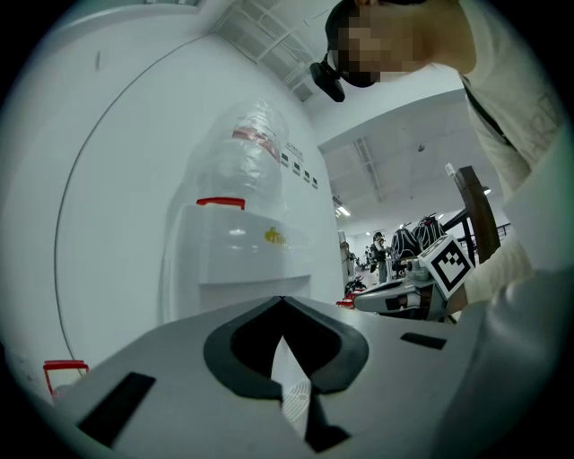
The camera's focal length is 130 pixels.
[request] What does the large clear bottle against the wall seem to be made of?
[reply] It seems to be made of transparent plastic.
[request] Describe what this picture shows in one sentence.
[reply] A wide-angle view over a grey gripper shows a white appliance with a clear bottle on top, while a person wearing headgear leans in from the right in a bright indoor room.
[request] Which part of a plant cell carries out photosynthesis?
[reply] Photosynthesis takes place in the chloroplasts.
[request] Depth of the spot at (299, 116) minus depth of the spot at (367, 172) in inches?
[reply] -89.8 inches
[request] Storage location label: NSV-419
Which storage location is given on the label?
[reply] The storage location is NSV-419.
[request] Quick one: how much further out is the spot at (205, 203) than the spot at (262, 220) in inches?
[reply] 1.5 inches
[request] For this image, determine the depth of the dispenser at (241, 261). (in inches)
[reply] 7.1 inches
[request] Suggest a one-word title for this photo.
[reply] Workspace
